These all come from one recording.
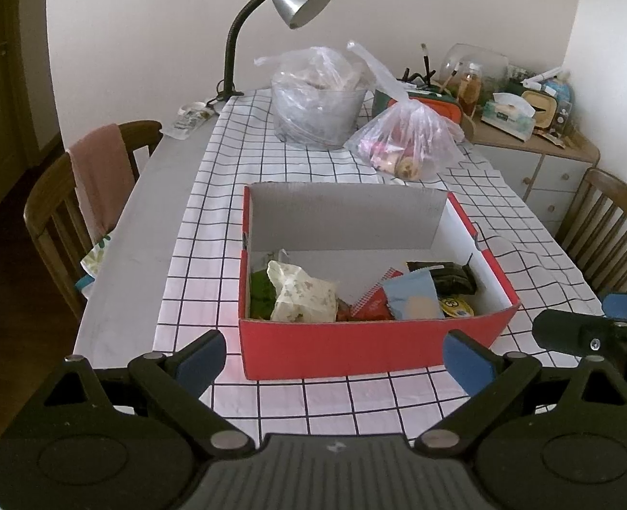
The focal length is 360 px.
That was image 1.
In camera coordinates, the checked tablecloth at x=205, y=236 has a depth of 52.7 centimetres.
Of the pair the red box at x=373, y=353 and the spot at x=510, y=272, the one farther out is the spot at x=510, y=272.
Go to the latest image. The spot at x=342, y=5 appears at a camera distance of 88.7 centimetres.
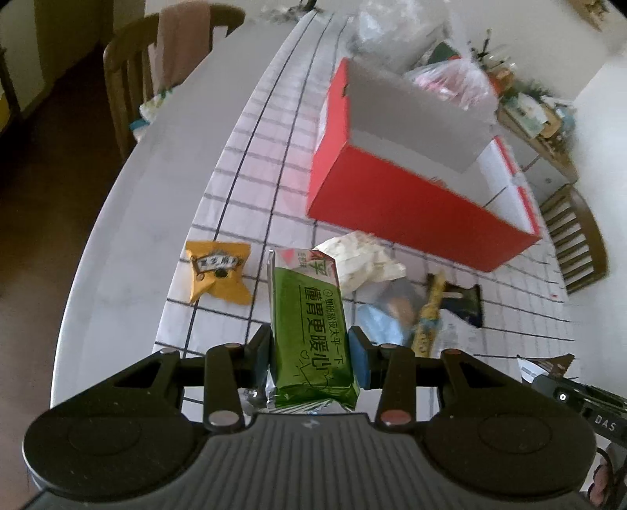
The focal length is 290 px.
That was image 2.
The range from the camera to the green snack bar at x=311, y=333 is 13.0 centimetres.
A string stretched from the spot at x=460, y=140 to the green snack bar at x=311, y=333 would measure 44.0 centimetres.
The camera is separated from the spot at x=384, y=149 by 41.9 centimetres.
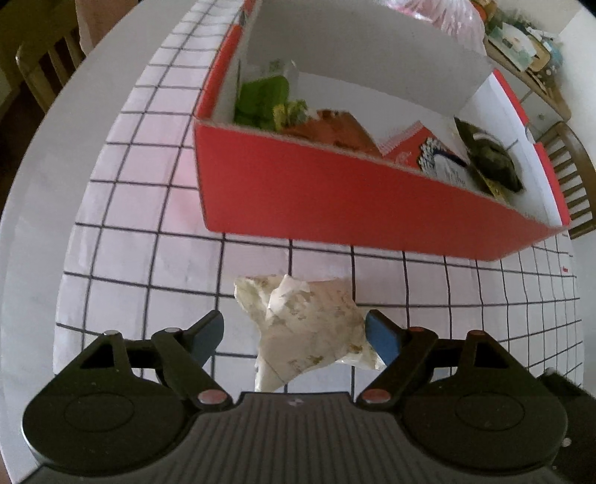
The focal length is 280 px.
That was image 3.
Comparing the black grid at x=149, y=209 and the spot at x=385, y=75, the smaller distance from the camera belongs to the black grid at x=149, y=209.
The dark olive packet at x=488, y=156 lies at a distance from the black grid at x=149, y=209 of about 27.1 centimetres.
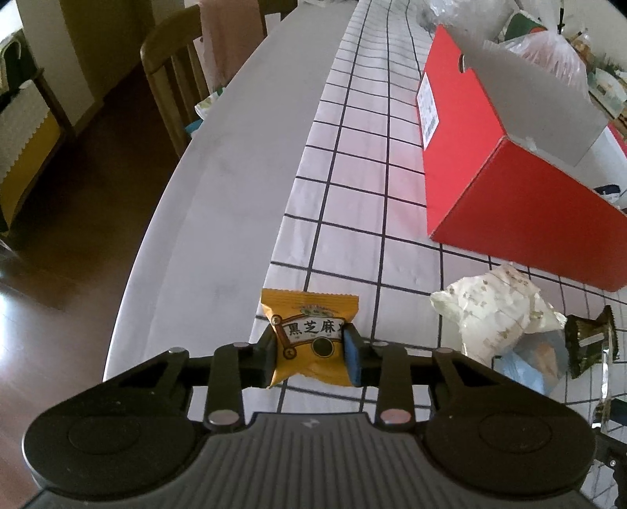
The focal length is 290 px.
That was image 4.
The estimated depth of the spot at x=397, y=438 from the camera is 5.2 centimetres.
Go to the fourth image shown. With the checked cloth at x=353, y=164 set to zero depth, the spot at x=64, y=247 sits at 76.0 centimetres.
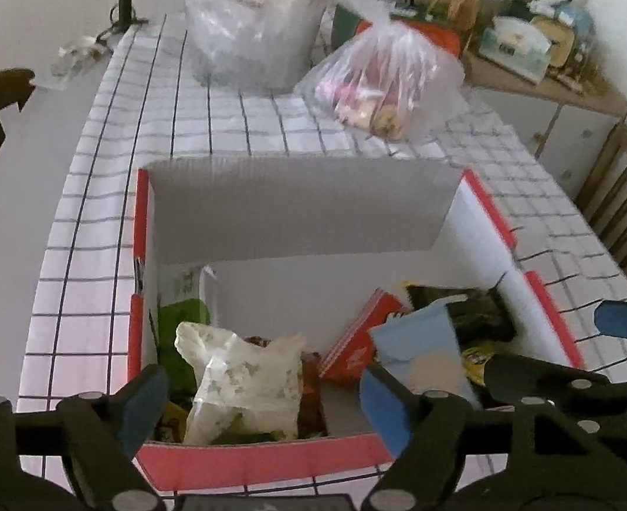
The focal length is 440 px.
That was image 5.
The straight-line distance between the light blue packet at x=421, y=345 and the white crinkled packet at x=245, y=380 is 13.0 centimetres.
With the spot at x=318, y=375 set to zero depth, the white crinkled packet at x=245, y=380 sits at -9.4 centimetres.
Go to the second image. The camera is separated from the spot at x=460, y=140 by 41.0 centimetres.
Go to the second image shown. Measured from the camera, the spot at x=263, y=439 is 5.2 centimetres away.
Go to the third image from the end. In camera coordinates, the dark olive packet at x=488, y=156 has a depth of 18.0 centimetres.
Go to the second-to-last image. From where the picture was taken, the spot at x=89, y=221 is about 107.6 centimetres away.
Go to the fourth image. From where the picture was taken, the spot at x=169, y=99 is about 48.2 centimetres away.
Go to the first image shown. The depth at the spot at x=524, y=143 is 94.0 centimetres.
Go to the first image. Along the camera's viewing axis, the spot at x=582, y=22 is 87.4 centimetres out.
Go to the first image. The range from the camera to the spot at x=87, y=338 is 37.1 centimetres.
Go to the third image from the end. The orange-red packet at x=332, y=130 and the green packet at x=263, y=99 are 7.3 centimetres apart.
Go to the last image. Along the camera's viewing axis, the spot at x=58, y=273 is 35.3 centimetres out.
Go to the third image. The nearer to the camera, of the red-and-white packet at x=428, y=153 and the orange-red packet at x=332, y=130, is the orange-red packet.
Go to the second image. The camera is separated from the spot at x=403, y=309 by 27.3 centimetres.
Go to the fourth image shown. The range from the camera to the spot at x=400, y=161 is 24.8 centimetres.
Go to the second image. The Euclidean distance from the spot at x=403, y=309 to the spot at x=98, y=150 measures 158.8 centimetres.
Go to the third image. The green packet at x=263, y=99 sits 20.0 centimetres from the camera.
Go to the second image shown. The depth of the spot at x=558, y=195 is 91.5 centimetres.
